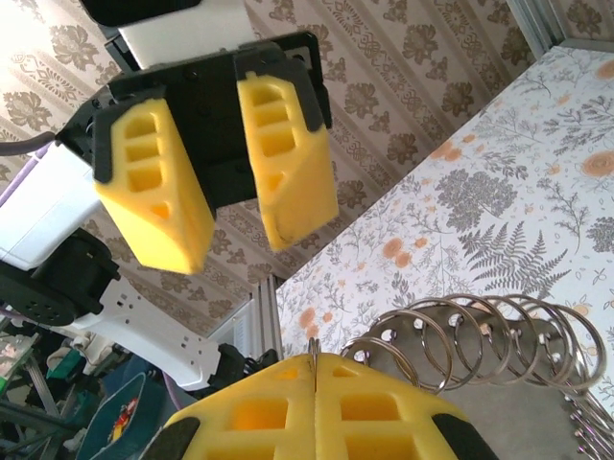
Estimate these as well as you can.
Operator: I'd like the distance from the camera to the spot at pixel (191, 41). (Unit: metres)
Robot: 0.155m
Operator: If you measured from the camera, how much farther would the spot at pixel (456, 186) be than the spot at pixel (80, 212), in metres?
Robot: 0.307m
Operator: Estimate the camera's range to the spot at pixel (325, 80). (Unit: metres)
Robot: 0.685m
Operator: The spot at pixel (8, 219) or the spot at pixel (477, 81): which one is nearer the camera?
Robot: the spot at pixel (8, 219)
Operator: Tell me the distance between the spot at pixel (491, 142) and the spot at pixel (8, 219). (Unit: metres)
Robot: 0.648m
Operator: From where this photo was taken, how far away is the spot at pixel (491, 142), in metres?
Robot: 0.617m
